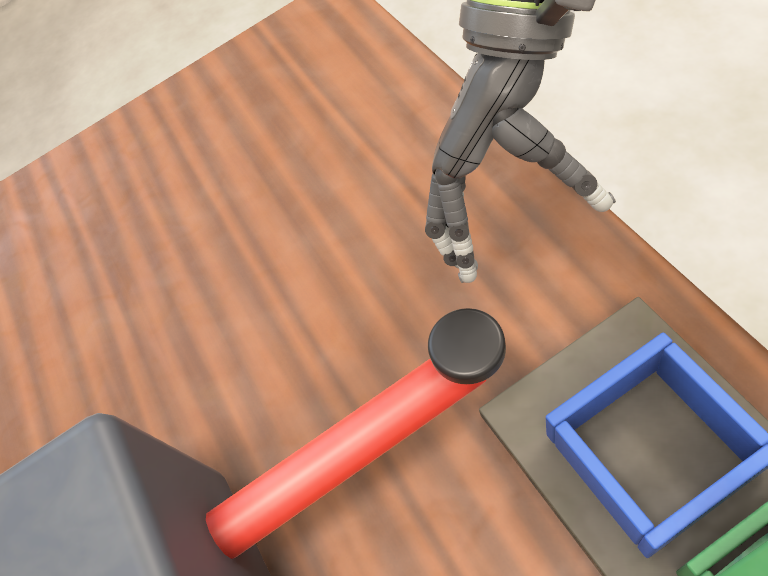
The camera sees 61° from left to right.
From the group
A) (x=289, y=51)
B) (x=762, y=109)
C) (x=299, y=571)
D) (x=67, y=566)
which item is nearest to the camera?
(x=67, y=566)

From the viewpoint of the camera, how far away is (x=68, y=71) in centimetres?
225.0

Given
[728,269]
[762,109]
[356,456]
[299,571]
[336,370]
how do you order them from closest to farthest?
[356,456]
[299,571]
[336,370]
[728,269]
[762,109]

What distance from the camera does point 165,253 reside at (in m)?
0.689

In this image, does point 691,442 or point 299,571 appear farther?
point 299,571

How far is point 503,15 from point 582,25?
64.19 inches

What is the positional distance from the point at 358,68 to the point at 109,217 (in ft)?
1.075

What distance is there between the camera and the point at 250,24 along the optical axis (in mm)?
2144

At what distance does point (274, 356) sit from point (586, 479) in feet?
0.948

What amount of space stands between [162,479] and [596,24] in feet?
5.805

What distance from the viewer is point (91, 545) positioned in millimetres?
360

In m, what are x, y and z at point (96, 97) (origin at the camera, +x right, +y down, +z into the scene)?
(-0.937, -0.621, 2.145)

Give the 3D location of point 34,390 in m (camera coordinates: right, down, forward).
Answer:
(-0.342, 0.100, 0.643)

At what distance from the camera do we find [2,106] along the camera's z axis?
2240 millimetres

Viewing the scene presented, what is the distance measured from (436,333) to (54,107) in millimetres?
2151

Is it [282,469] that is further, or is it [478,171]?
[478,171]

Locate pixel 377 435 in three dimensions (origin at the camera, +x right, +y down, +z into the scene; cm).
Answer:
(-0.4, 9.9, 44.3)

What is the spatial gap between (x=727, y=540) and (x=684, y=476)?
7.1cm

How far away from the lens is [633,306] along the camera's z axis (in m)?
0.528

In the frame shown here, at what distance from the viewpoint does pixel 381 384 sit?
56.3 cm

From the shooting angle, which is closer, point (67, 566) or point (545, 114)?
point (67, 566)

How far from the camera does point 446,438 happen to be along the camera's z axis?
0.527 metres

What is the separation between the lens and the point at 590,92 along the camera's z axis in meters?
1.688
